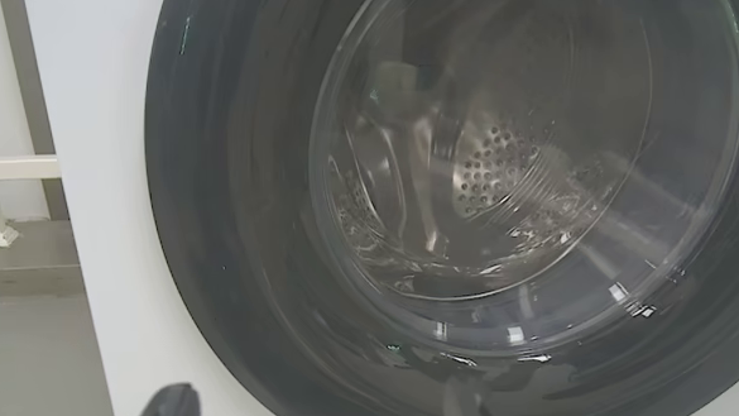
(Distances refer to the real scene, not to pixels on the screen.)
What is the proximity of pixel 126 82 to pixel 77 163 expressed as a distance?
0.057m

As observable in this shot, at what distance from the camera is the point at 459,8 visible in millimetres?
409

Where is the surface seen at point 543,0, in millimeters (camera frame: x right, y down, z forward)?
(110, -130, 417)

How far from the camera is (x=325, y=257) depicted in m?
0.421

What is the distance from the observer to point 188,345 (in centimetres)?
42.1

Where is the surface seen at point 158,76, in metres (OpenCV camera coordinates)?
(-0.113, -0.070, 0.339)

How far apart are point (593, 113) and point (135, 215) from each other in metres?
0.323

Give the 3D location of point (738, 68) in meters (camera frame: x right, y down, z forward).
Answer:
(0.234, -0.087, 0.416)

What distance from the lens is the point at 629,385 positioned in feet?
1.543

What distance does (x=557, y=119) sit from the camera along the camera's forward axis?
1.524ft

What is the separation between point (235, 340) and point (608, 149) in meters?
0.304

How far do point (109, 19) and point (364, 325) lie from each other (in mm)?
249

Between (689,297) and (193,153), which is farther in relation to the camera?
(689,297)

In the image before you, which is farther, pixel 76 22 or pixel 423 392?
pixel 423 392

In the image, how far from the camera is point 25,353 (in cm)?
95.0

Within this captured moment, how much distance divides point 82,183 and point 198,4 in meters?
0.130

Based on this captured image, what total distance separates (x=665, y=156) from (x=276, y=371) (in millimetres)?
319

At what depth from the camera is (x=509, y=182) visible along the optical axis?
48.0 centimetres

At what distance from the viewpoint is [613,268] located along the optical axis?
0.499 metres

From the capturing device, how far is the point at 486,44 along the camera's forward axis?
42.9 cm

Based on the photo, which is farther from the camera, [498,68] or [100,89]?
[498,68]
